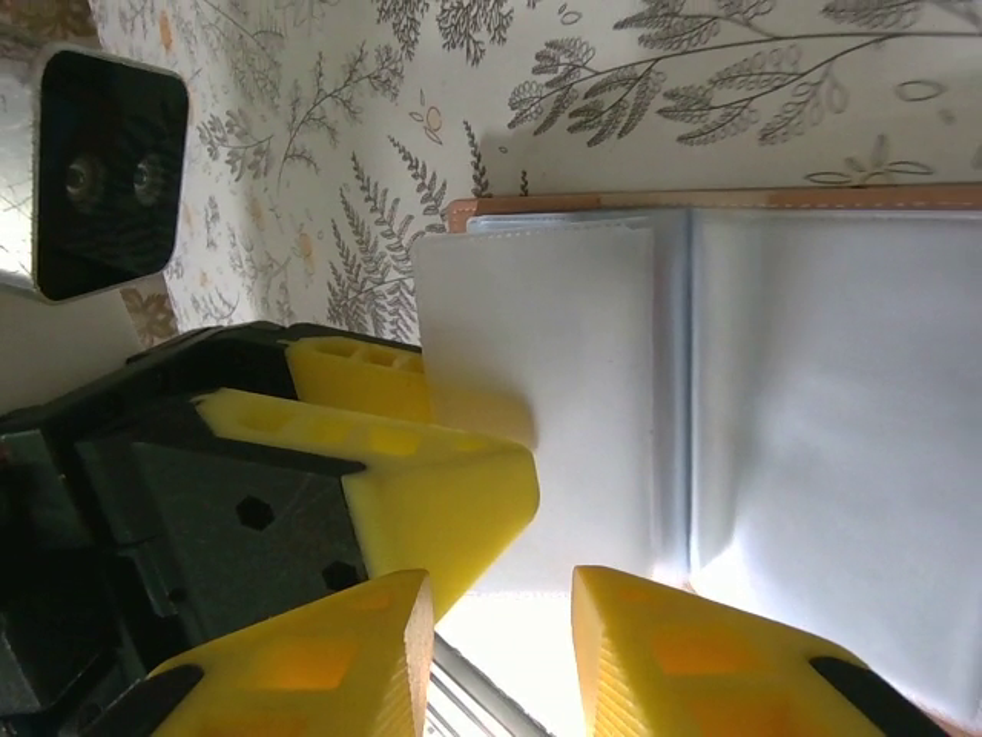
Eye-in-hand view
<question>How far away along the pointing direction is the pale leaf at [537, 338] from the gripper fingertips? [centimetres] Leave out the unit.</question>
<answer>5.2</answer>
<question>What two moves in the plane normal to the approach direction would put the TCP in line with the pale leaf at [537, 338]? [centimetres] Leave out the unit. Positive means right and down.</question>
<answer>+0.8, -2.2</answer>
